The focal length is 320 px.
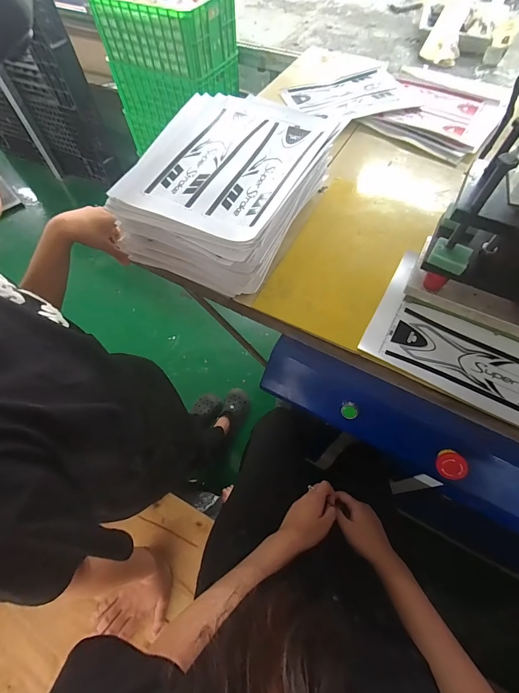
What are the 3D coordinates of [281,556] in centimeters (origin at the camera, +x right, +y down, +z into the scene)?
(3.1, 29.4, 44.4)

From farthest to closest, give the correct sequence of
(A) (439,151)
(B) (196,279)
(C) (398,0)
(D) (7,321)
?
(C) (398,0)
(A) (439,151)
(B) (196,279)
(D) (7,321)

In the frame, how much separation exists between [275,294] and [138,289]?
1405 millimetres

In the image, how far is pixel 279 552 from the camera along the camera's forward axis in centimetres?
45.1

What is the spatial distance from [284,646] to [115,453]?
0.258 meters

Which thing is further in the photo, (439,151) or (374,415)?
(439,151)

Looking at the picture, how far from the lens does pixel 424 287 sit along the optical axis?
1.632 feet

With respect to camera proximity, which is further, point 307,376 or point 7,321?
point 307,376

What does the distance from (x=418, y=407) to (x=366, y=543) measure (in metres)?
0.228

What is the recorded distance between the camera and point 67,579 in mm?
336

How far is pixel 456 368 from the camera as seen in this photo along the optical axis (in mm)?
473

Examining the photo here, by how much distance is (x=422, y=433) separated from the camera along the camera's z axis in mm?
485

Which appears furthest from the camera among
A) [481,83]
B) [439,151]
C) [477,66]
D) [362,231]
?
[477,66]

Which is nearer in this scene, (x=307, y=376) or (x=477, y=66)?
(x=307, y=376)

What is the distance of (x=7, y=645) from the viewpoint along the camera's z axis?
21.07 inches

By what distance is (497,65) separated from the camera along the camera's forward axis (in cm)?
151.0

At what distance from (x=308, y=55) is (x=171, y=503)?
4.357 feet

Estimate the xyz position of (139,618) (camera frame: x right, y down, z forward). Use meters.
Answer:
(-0.202, 0.457, 0.532)

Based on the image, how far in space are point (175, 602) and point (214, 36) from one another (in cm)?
210.4

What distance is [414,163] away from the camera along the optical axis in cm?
71.9

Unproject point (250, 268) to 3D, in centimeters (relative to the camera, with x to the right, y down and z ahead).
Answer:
(-1.4, -11.8, 47.9)

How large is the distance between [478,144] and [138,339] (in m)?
1.600

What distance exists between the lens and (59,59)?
1678 mm
